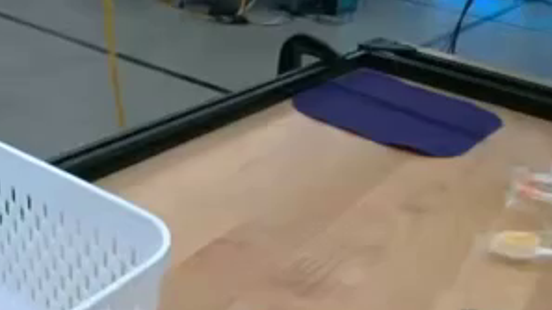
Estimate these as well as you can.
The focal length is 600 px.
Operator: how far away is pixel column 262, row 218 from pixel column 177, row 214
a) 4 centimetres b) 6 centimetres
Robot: b
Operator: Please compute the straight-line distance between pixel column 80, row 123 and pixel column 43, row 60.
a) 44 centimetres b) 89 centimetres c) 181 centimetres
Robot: b
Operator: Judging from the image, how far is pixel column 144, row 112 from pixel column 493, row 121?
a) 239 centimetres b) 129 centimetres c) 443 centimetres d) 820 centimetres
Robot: a
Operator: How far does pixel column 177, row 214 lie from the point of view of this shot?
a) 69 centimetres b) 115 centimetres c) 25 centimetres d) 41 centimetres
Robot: d
